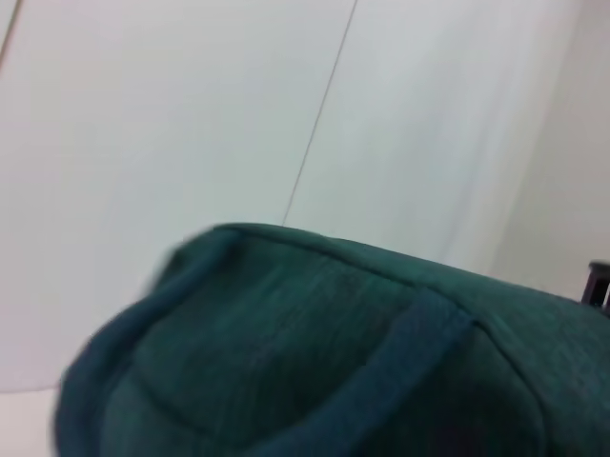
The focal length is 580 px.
Depth of pixel (x=394, y=226) from the viewer?
38.5 inches
In this picture, how far from the camera is pixel (x=521, y=155)?
60.3 inches
Compute the depth of pixel (x=355, y=55) in camera coordinates.
28.3 inches
What is the distance between pixel (x=285, y=189) and pixel (x=355, y=55), measured point to point?
7.5 inches
